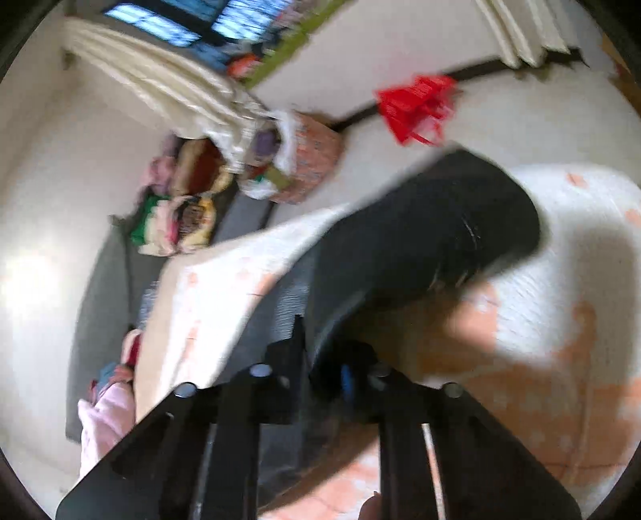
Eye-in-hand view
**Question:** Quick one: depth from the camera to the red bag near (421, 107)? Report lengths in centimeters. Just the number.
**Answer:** 84

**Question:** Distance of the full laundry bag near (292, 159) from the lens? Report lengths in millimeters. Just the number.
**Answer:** 1166

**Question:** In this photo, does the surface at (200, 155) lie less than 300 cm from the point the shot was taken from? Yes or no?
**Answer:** yes

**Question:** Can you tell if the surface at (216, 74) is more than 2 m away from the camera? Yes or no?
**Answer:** no

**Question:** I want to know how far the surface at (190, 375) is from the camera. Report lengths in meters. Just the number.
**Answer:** 0.33

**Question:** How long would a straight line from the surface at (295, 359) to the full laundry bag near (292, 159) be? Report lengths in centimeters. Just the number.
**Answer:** 122

